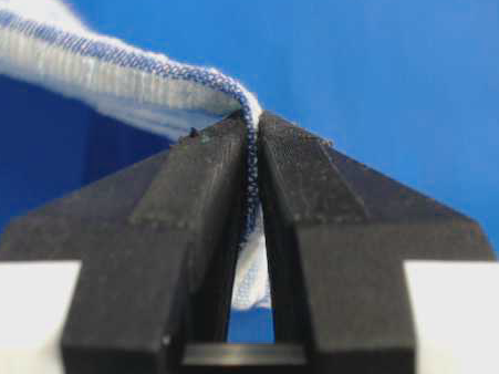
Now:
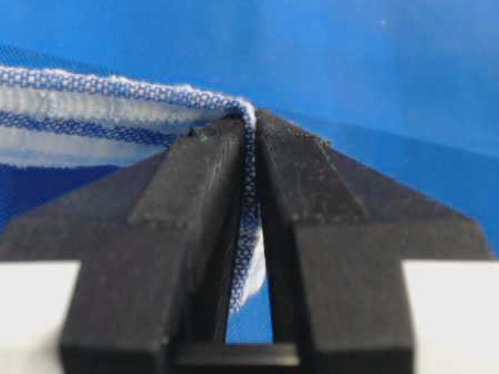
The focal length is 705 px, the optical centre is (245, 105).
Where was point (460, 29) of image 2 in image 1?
out of view
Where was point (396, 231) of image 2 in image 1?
on the gripper
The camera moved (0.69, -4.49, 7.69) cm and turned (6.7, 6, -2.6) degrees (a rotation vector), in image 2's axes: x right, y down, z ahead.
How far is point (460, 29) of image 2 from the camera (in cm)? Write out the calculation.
Match in image 1: out of view, so can't triangulate
Estimated depth: about 36.8 cm
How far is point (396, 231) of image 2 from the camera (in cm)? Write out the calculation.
Match in image 1: it moves with the camera, so can't triangulate
Estimated depth: about 7.8 cm
